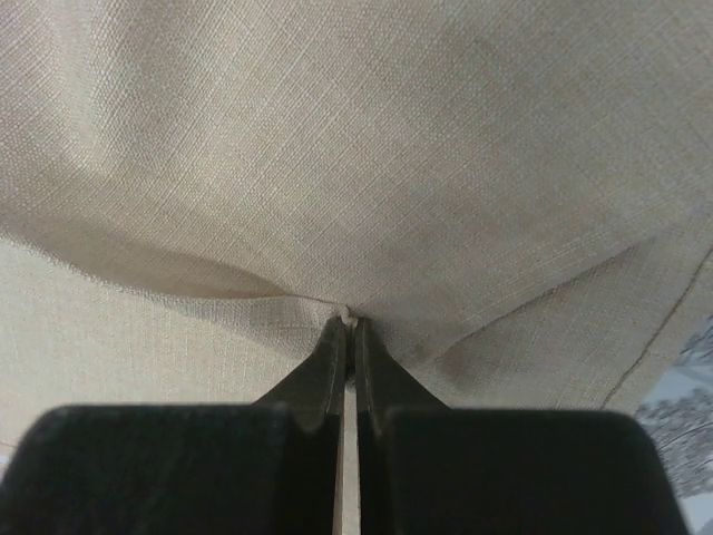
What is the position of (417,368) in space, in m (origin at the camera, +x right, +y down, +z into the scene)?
(0.021, 0.034, 0.154)

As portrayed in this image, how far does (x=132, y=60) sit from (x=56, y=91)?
2.7 cm

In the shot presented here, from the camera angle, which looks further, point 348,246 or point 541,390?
point 541,390

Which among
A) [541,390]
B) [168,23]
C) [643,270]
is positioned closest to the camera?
[168,23]

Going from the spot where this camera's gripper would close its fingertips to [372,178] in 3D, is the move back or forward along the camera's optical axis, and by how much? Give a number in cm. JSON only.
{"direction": "back", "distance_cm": 2.9}

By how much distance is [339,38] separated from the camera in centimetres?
10.3

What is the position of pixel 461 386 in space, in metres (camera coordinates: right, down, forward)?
(0.038, 0.041, 0.157)

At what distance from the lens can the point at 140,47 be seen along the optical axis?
10.7 cm

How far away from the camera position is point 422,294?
0.14m

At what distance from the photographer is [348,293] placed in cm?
14.2

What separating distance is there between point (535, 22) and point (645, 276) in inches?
3.10

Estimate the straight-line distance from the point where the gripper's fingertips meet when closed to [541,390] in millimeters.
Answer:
71

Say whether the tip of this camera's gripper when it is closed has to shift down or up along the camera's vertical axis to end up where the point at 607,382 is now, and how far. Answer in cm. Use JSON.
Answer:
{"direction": "down", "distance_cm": 1.8}

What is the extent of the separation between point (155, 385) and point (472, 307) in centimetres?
12.9

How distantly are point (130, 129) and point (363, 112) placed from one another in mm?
65

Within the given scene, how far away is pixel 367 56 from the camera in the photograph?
4.10 inches

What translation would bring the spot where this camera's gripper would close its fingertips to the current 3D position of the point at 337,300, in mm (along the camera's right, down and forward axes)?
(-5, -10, -5)

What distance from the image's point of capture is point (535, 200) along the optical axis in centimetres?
11.9

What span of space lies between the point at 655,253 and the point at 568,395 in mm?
57

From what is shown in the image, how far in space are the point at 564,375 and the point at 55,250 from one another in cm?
17.9

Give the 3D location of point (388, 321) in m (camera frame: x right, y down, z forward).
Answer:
(0.010, 0.016, 0.146)

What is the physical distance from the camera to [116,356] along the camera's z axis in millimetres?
172

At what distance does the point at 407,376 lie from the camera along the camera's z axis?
0.309ft

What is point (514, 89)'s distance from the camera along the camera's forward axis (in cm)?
10.6

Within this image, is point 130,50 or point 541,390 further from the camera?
point 541,390

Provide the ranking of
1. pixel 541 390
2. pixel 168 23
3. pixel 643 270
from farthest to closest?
pixel 541 390
pixel 643 270
pixel 168 23
